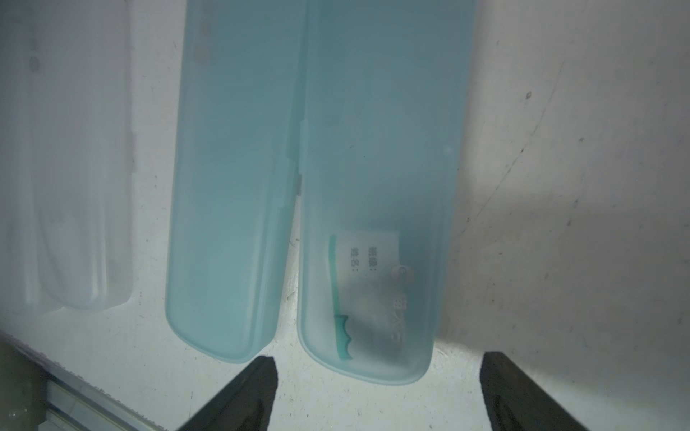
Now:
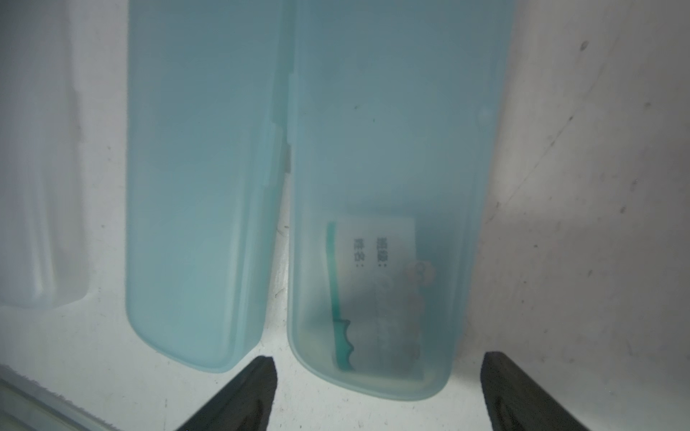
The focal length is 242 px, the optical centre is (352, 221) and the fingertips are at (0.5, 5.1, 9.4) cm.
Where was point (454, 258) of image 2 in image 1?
[433, 264]
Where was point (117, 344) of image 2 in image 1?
[152, 342]
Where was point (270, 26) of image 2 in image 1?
[285, 81]
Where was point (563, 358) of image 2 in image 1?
[529, 350]
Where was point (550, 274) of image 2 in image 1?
[514, 277]
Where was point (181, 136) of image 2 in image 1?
[214, 166]
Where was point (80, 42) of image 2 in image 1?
[139, 94]
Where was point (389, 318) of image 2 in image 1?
[379, 313]
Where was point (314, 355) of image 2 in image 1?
[320, 347]
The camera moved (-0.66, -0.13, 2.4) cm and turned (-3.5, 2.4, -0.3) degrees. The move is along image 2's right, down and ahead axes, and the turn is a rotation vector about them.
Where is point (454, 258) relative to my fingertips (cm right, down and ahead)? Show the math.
In image 1: (433, 264)
Lens distortion: small
Without the rotation = (433, 264) rotated by (3.5, -2.4, 0.3) degrees = (421, 249)
Parallax in x = 421 - 454 = -33 px
Pixels from centre = 421 - 352 = 69 px
Depth = (focal length · move right - pixels from centre · move ahead) / parallax = (242 · (-0.66) - 69 · 2.4) / (-33) = (-159.72 - 165.6) / (-33) = -325.32 / (-33) = 9.9 cm
Right of the camera = (x - centre x) · depth / focal length = (454 - 352) · 9.9 / 242 = 4.2 cm
Down from the camera = (y - centre y) · depth / focal length = (258 - 221) · 9.9 / 242 = 1.5 cm
Offset = (right, down, depth) - fingertips = (4.2, 1.5, 9.9) - (0.5, 5.1, 9.4) = (3.7, -3.6, 0.5) cm
Between the fingers? no
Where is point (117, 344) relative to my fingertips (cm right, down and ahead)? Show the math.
In image 1: (152, 342)
Lens distortion: small
Without the rotation = (152, 342) rotated by (3.5, -2.4, 0.3) degrees = (140, 327)
Parallax in x = 140 - 117 = 23 px
Pixels from centre = 140 - 352 = -212 px
Depth = (focal length · move right - pixels from centre · move ahead) / parallax = (242 · (-0.66) - (-212) · 2.4) / 23 = (-159.72 - (-508.8)) / 23 = 349.08 / 23 = 15.2 cm
Right of the camera ≈ -14.9 cm
Down from the camera ≈ 7.3 cm
Offset = (right, down, depth) - fingertips = (-14.9, 7.3, 15.2) - (0.5, 5.1, 9.4) = (-15.4, 2.2, 5.8) cm
Between the fingers? no
